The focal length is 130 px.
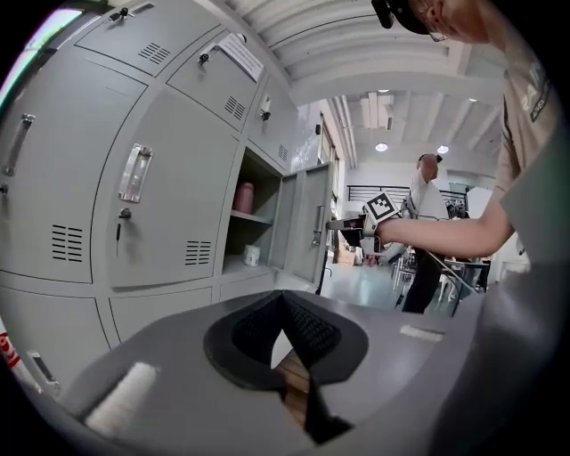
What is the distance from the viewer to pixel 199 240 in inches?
11.89

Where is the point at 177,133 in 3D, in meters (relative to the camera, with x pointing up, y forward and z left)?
(0.210, 0.217, 0.238)

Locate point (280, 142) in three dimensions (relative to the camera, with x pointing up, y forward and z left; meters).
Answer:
(0.382, 0.547, 0.018)

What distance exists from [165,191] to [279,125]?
542mm

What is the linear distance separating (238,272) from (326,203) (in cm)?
38.1

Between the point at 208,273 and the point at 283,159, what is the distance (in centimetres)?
54.3

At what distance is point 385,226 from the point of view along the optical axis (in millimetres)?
283

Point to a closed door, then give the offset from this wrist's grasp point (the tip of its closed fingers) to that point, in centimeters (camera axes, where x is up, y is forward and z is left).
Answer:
(169, 205), offset (9.9, 12.4, 25.2)

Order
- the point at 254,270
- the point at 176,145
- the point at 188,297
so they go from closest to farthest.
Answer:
the point at 176,145, the point at 188,297, the point at 254,270

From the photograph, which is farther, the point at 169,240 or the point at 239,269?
the point at 239,269

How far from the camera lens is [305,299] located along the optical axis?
9.1 centimetres

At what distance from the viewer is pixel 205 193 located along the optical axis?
0.997 ft

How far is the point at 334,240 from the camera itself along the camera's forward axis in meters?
2.681

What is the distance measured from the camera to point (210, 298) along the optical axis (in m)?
0.337

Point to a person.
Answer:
[427, 205]

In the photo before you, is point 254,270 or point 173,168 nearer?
point 173,168

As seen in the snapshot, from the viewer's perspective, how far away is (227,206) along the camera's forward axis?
1.200ft

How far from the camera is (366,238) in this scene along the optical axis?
0.315 metres

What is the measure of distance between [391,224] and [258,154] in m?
0.466
